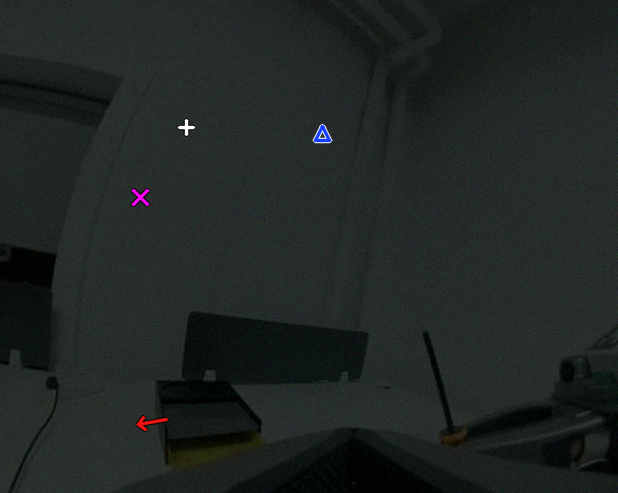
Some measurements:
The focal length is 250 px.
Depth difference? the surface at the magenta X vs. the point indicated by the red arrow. 40.6 centimetres.
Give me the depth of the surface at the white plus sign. 95.9 centimetres.
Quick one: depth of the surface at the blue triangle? 130.0 centimetres.
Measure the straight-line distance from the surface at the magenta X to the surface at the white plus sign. 32.4 centimetres.
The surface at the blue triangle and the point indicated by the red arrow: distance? 136.5 centimetres.
